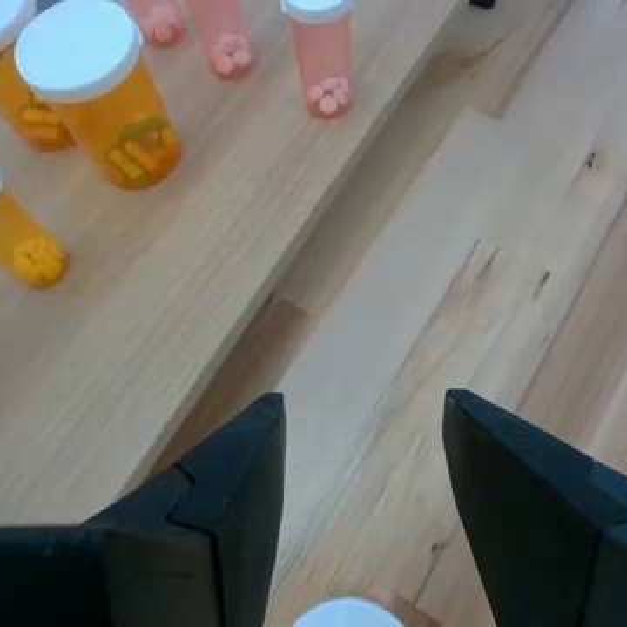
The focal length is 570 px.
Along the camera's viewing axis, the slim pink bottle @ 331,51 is 23 centimeters out.
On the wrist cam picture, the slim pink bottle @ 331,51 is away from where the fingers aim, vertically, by 8 centimeters up.
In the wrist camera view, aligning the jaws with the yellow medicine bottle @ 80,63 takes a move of 9 centimeters left and 7 centimeters up.
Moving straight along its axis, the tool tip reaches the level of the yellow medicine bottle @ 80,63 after 12 centimeters.
